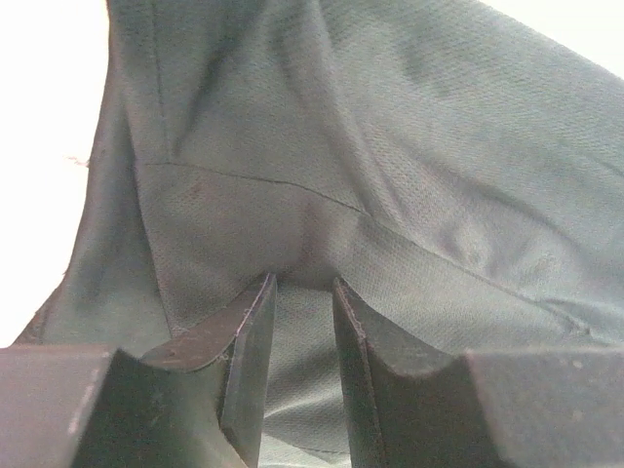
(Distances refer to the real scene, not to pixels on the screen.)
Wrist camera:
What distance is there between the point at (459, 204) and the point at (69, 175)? Somewhere around 13.7 centimeters.
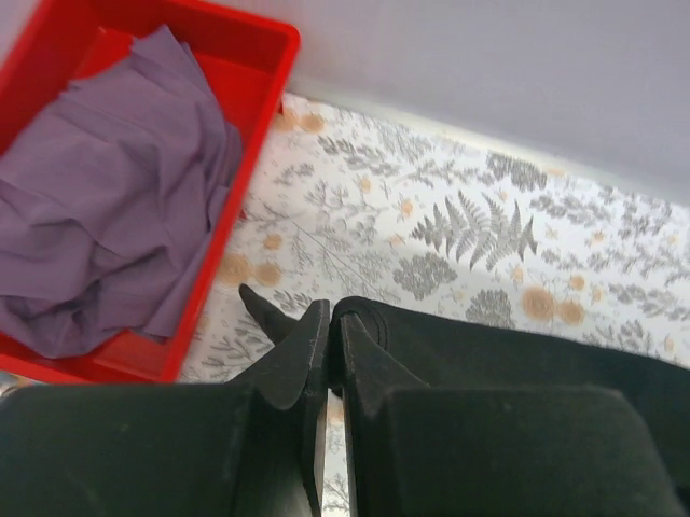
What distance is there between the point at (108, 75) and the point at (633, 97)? Somewhere around 59.7 centimeters.
